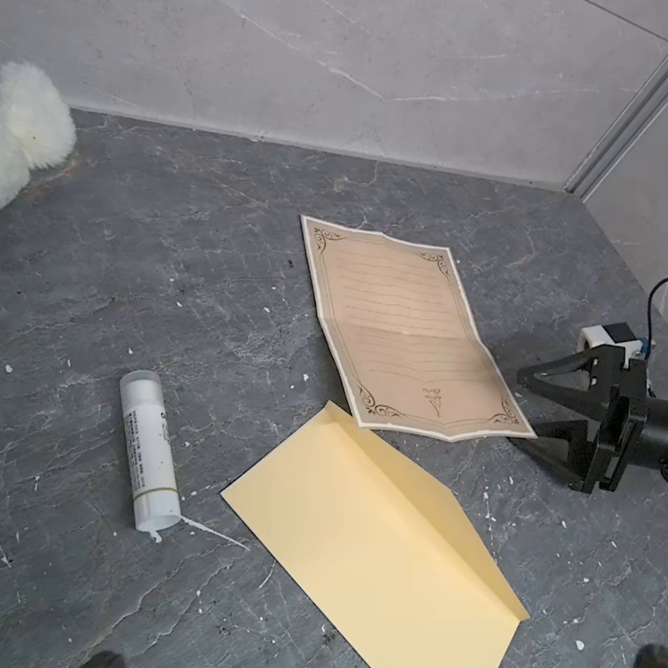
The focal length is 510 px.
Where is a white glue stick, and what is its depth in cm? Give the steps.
Position in the image: (145, 417)
Edges: (141, 370), (159, 530)
Span in pixels = sqrt((159 - 141)^2 + (530 - 370)^2) = 161 px
Real span: about 10.0 cm
Depth = focal length * real span / span in pixels = 510 * 10.0 / 161 = 31.7 cm
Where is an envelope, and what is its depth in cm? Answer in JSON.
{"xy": [369, 532], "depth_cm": 38.0}
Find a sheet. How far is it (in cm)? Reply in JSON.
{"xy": [419, 372], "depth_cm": 47.7}
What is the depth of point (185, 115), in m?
0.550
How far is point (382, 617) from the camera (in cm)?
35.2
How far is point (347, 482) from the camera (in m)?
0.395
